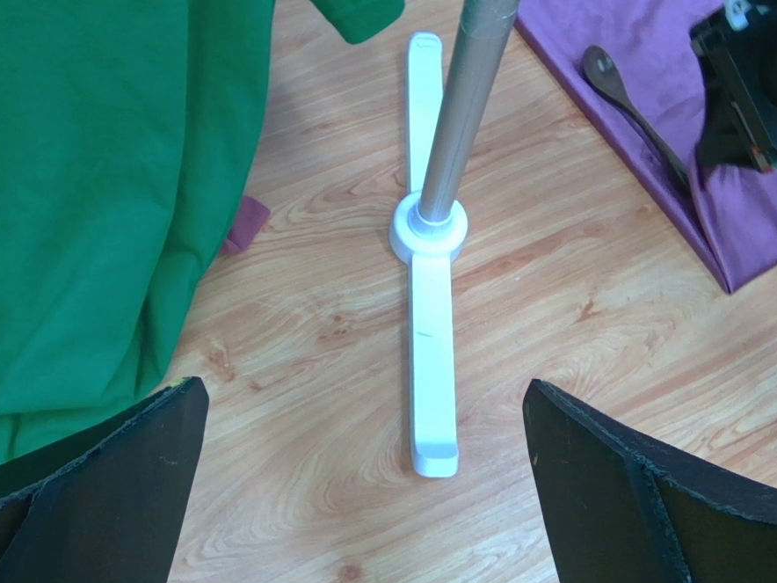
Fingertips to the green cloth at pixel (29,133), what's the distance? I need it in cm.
23.4
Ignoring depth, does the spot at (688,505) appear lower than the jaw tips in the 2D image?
yes
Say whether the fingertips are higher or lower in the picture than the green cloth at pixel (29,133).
lower
